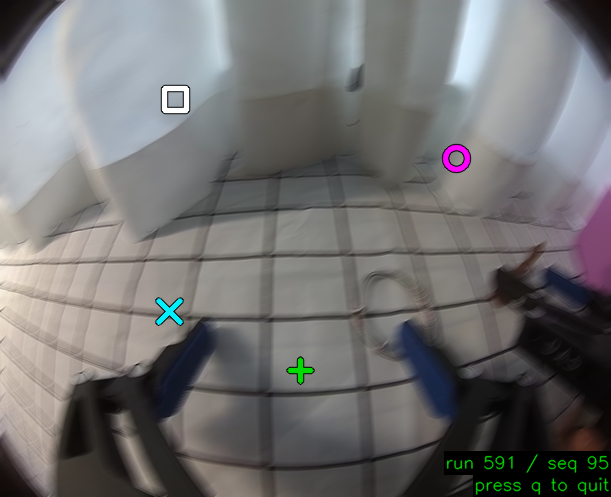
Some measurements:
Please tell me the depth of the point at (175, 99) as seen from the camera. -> About 9.9 cm
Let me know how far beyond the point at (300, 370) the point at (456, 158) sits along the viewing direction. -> About 4.1 cm
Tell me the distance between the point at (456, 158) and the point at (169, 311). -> About 22.7 cm
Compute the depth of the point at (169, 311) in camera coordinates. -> About 11.7 cm
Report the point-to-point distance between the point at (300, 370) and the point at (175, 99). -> About 16.4 cm
